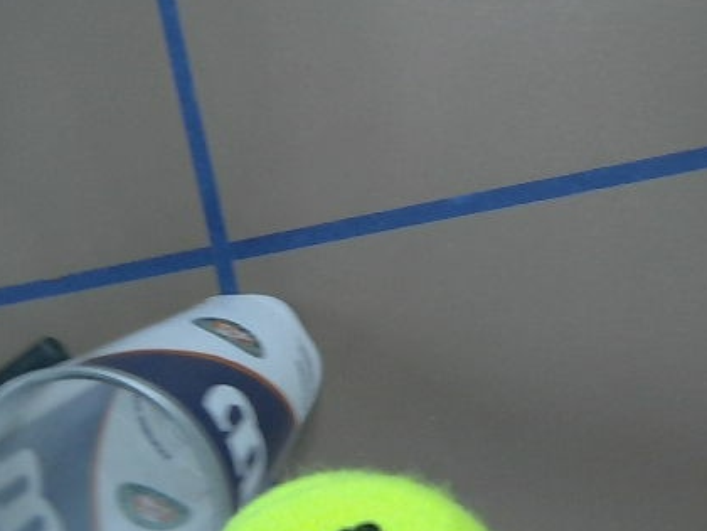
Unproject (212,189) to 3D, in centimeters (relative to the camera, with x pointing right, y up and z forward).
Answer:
(-7.4, 4.0, 40.2)

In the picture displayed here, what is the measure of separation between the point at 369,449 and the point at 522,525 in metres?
0.082

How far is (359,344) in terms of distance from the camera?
1.309 ft

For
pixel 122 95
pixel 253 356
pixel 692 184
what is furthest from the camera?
pixel 122 95

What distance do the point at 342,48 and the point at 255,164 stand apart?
74mm

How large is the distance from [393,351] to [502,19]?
0.567 feet

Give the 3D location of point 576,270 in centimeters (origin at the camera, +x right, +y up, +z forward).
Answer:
(10.7, -0.2, 38.6)

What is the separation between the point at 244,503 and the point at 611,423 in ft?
0.747

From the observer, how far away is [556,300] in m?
0.388

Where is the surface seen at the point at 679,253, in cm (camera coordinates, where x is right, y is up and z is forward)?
(15.3, 0.6, 38.1)

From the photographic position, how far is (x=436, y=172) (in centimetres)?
39.0

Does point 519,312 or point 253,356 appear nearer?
point 253,356

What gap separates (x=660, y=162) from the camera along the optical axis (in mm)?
378

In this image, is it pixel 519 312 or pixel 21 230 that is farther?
pixel 21 230

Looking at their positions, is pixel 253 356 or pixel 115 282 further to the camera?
pixel 115 282

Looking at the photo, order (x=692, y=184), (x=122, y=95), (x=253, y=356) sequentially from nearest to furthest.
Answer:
1. (x=253, y=356)
2. (x=692, y=184)
3. (x=122, y=95)

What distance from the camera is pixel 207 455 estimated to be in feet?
0.684

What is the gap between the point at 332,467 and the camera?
40.4 centimetres

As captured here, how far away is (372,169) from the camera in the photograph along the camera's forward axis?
0.393 m

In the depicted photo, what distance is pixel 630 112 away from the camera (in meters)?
0.379

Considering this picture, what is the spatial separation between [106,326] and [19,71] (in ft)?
0.488

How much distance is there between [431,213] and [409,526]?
0.266 m

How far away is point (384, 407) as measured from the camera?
1.311 feet
